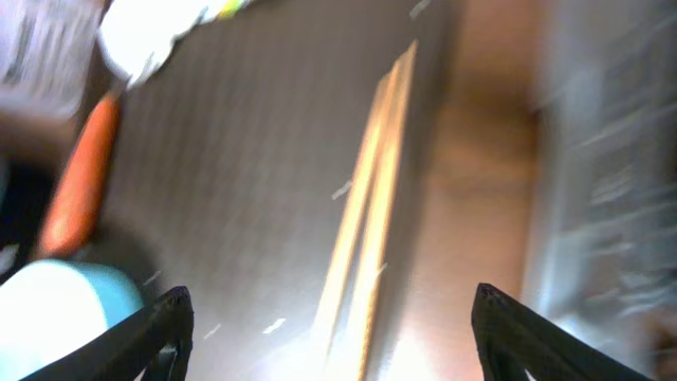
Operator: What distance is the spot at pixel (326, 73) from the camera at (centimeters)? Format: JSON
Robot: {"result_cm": 25.6}
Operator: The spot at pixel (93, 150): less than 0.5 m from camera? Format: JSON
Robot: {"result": true}
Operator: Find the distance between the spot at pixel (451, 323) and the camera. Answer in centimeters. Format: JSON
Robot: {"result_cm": 22.1}
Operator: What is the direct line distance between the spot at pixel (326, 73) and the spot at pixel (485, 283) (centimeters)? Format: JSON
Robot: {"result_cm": 18.1}
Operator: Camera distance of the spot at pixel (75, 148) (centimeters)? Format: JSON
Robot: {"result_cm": 29.2}
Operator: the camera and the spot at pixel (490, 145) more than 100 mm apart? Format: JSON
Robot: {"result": true}
